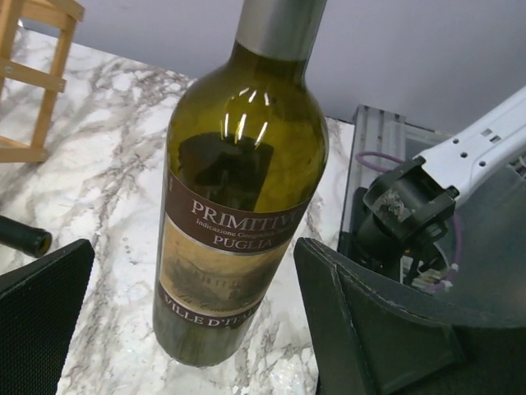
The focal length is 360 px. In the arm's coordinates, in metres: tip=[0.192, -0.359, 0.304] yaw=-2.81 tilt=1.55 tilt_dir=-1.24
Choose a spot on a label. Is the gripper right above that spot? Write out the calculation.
Label: pixel (225, 243)
Spot straight below the gripper: (186, 314)
Offset right in the picture ~ 0.016 m
Offset up in the picture ~ 0.008 m
Picture right, in the arm's axes = (cos(yaw), sin(yaw)) = (cos(-2.81), sin(-2.81)) = (-0.946, -0.326)
Picture up, in the arm's axes = (-sin(yaw), cos(yaw)) = (0.326, -0.946)
Move = offset right * picture right + offset up * picture up = 0.016 * (-0.946, -0.326) + 0.008 * (0.326, -0.946) = (-0.013, -0.013) m
Goal = tip + move = (0.192, -0.359) + (-0.013, -0.013) = (0.179, -0.372) m
Length of the move = sqrt((-0.013)**2 + (-0.013)**2) = 0.018 m
Lined up (within 0.02 m)? 0.018 < 0.02, so yes
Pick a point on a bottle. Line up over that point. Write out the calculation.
Bottle: pixel (246, 140)
Spot straight below the gripper: (186, 314)
Offset right in the picture ~ 0.018 m
Offset up in the picture ~ 0.024 m
Picture right, in the arm's axes = (cos(yaw), sin(yaw)) = (cos(-2.81), sin(-2.81)) = (-0.946, -0.326)
Picture up, in the arm's axes = (-sin(yaw), cos(yaw)) = (0.326, -0.946)
Move = offset right * picture right + offset up * picture up = 0.018 * (-0.946, -0.326) + 0.024 * (0.326, -0.946) = (-0.009, -0.029) m
Goal = tip + move = (0.192, -0.359) + (-0.009, -0.029) = (0.183, -0.388) m
Length of the move = sqrt((-0.009)**2 + (-0.029)**2) = 0.030 m
Lined up before the move (within 0.02 m)? 0.030 >= 0.02, so no
